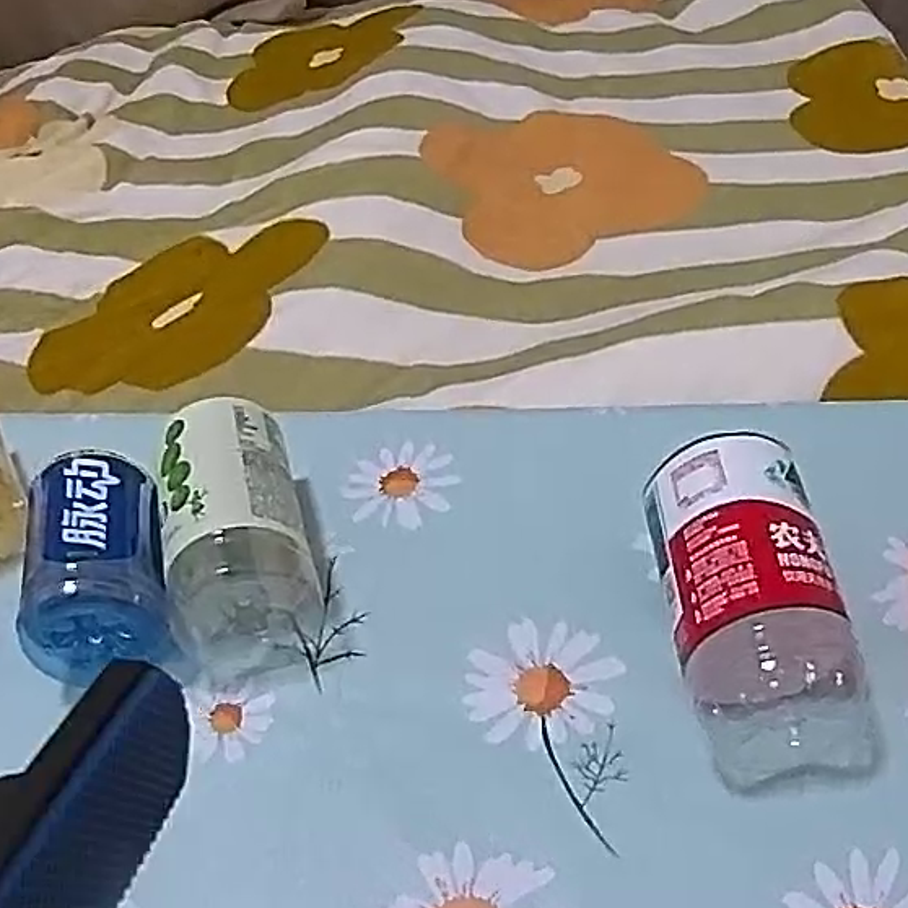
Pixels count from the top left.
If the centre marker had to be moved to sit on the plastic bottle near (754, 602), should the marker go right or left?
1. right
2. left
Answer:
1
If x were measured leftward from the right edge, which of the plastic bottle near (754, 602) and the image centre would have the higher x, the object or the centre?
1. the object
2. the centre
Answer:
2
